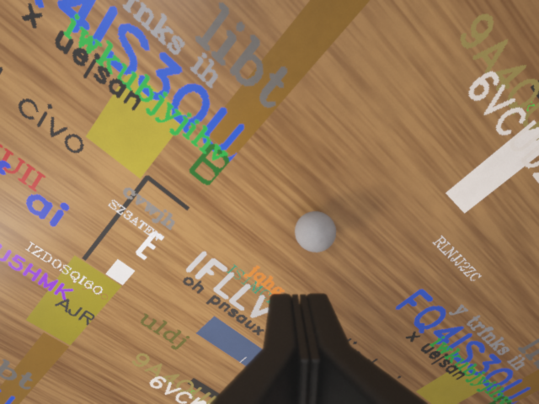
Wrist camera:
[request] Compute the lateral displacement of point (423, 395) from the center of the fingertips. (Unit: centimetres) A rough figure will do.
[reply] right 13 centimetres
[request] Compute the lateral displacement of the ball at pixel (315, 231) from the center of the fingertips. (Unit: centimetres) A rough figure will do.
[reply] right 2 centimetres
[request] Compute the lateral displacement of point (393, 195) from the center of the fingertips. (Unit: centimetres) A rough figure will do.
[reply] right 7 centimetres
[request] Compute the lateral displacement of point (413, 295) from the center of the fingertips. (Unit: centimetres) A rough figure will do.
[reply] right 10 centimetres
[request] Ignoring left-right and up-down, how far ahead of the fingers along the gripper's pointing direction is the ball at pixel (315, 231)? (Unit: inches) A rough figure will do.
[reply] about 3 inches
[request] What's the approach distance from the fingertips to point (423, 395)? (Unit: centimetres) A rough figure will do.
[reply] about 10 centimetres
